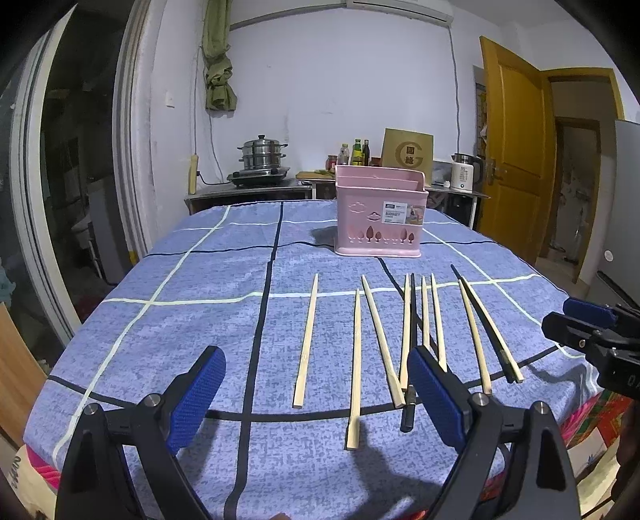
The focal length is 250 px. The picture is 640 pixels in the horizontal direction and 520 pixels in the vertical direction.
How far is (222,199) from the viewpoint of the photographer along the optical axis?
138.9 centimetres

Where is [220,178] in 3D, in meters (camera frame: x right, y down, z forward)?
(-0.732, -0.764, 1.636)

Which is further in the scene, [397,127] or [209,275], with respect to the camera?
[397,127]

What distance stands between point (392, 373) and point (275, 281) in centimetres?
18.8

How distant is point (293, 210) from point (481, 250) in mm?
474

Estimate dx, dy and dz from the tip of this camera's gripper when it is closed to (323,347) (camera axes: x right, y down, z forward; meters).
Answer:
(0.006, 0.025, 0.083)

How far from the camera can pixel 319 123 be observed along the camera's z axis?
1.47 metres

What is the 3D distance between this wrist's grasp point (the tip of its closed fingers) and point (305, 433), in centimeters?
6.7

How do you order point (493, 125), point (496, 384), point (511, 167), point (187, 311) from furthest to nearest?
1. point (511, 167)
2. point (493, 125)
3. point (187, 311)
4. point (496, 384)

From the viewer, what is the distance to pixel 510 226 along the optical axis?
1.37 meters

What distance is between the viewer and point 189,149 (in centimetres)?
115.5

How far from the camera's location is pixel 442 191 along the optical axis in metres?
1.22

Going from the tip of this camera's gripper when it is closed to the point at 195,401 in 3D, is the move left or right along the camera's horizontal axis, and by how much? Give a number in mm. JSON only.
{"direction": "left", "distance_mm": 44}

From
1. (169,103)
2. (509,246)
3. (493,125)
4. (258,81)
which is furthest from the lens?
(509,246)

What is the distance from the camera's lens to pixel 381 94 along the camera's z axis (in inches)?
52.68

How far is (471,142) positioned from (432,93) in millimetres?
502

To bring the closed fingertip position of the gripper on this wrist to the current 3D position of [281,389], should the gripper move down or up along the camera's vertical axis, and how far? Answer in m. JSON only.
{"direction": "down", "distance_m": 0.048}

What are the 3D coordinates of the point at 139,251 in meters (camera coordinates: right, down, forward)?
(-0.949, -0.153, 1.054)

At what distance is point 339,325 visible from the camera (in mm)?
239

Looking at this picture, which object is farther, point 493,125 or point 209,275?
point 493,125

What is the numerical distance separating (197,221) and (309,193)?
2.593 ft

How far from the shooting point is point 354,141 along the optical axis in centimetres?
152.1

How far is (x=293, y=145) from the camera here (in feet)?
5.07

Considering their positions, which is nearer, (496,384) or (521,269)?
(496,384)

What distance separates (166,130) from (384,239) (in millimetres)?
1262

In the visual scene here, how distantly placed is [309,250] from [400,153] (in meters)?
1.09

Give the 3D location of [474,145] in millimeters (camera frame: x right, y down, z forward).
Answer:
(1249, -1072, 1447)
